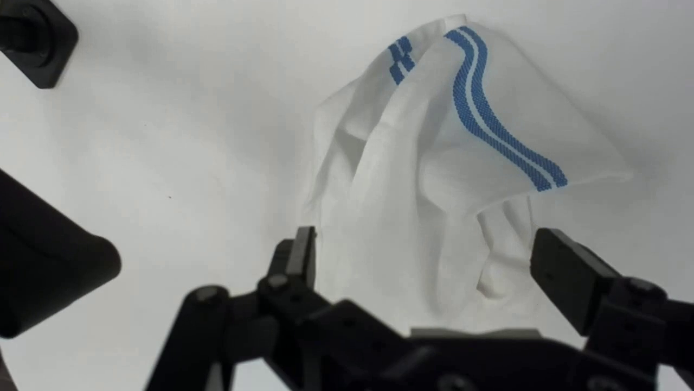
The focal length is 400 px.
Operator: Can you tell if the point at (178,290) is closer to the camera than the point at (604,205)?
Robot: No.
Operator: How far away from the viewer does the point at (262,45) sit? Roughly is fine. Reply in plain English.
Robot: It's roughly 35 cm from the lens.
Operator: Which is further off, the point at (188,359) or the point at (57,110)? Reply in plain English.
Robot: My answer is the point at (57,110).
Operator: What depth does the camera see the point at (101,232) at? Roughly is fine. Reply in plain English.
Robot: It's roughly 46 cm from the lens.
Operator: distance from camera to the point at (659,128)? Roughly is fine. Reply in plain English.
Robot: Its depth is about 29 cm.
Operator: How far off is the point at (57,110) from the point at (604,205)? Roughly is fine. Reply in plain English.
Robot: approx 53 cm
